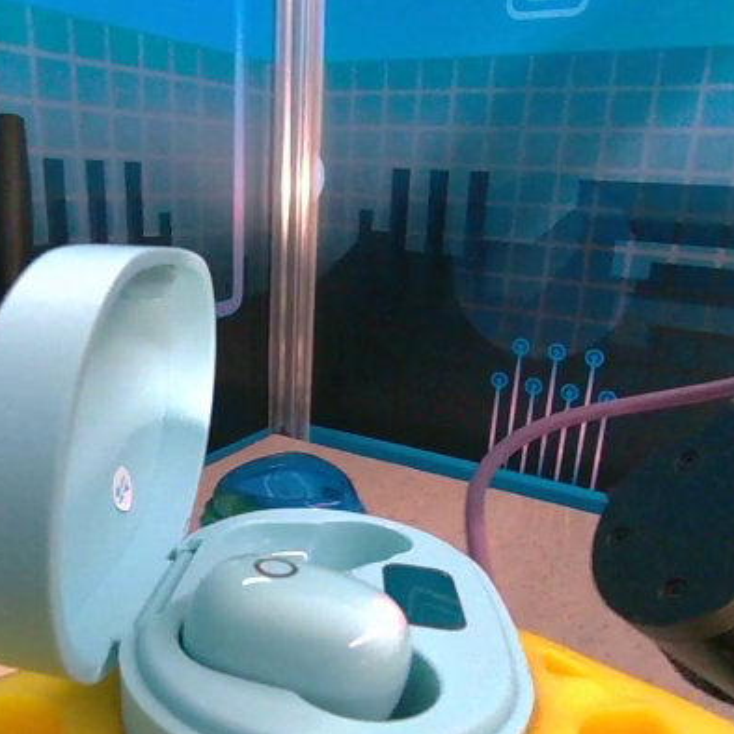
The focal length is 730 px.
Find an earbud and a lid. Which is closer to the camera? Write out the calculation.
Earbud: at (285, 623), depth ≈ 6.8 cm
Lid: at (123, 431), depth ≈ 9.5 cm
Depths: 6.8 < 9.5
Closer: earbud
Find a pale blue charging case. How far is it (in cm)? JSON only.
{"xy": [79, 557], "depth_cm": 7.8}
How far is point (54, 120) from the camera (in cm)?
56.6
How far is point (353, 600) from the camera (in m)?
0.069
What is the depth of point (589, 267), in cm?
69.2
